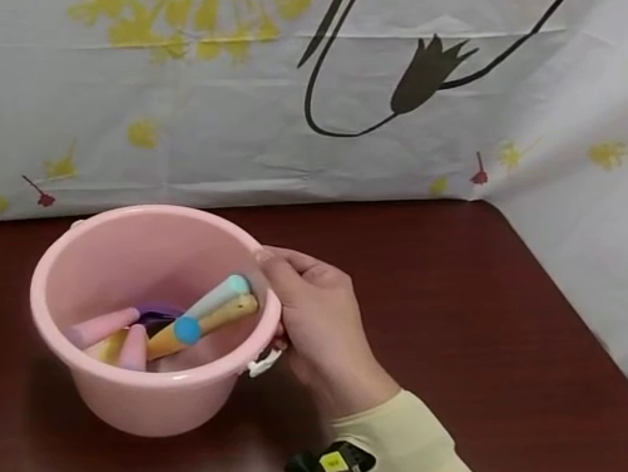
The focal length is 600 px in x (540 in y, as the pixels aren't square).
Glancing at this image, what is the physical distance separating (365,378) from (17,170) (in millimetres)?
484

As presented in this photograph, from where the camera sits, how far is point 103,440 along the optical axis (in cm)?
55.9

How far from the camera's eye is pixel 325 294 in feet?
1.675

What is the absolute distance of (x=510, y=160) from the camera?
0.870 m

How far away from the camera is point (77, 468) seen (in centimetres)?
53.8

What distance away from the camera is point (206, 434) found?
0.593m

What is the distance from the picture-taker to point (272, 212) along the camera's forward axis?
915 millimetres

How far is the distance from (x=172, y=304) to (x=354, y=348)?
218 millimetres

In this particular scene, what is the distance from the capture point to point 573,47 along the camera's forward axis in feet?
2.478

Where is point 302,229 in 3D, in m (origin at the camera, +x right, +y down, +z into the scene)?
(-0.019, -0.011, 0.926)

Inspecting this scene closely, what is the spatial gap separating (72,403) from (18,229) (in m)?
0.295

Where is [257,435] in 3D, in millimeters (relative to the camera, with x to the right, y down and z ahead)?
(-56, 219, 609)

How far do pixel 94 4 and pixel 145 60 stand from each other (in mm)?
84

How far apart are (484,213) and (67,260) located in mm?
631

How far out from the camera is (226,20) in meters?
0.606

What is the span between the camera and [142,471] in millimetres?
554

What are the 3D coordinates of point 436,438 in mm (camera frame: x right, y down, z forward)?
(84, 162, 480)
